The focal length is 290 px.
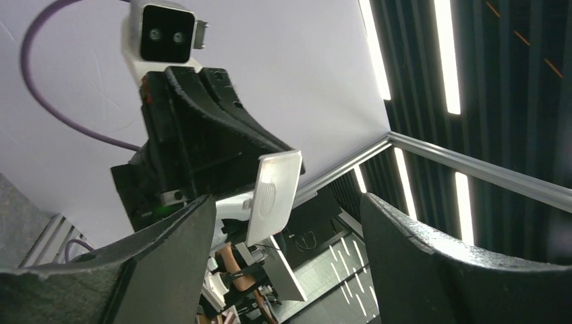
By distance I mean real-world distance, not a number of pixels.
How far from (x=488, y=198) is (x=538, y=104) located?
3.385 feet

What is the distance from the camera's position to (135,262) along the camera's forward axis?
72mm

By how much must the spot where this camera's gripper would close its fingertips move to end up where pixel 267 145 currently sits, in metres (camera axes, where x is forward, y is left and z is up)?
(0.020, 0.012, 0.029)

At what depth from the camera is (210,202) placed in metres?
0.138

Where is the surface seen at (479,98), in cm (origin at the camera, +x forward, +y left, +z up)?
(232.7, -151.8, 52.0)

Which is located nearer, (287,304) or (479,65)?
(479,65)

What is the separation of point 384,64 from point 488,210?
1.776 meters

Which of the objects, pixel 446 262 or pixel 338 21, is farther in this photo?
pixel 338 21

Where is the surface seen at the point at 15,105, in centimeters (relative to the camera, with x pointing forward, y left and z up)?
(58.2, 55.5, 11.5)

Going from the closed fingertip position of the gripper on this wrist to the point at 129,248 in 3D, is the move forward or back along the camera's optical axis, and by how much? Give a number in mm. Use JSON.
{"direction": "back", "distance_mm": 67}

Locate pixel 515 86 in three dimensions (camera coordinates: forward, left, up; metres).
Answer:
(2.053, -1.596, 0.542)

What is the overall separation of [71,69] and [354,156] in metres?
0.782

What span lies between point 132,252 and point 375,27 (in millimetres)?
3335

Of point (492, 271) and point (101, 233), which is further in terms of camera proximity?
point (101, 233)

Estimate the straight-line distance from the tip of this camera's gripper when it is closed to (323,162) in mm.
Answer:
796

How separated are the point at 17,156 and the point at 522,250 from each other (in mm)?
3467

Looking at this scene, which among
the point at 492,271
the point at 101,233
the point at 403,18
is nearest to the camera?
the point at 492,271

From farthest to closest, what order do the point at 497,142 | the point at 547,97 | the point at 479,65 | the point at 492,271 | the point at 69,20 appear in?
the point at 497,142 → the point at 479,65 → the point at 547,97 → the point at 69,20 → the point at 492,271

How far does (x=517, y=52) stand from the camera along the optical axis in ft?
6.380

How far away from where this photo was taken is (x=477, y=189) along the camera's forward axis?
276.3 cm

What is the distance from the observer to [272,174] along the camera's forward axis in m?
0.140

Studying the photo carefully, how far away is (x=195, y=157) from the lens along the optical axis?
0.202 m

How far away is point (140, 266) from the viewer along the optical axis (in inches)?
2.93

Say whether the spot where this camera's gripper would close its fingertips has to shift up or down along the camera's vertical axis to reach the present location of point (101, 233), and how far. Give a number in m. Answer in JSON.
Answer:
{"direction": "down", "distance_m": 0.161}

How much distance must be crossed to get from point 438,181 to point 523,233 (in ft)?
2.673

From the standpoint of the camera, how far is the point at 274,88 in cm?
78.9

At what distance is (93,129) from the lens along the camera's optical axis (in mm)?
650
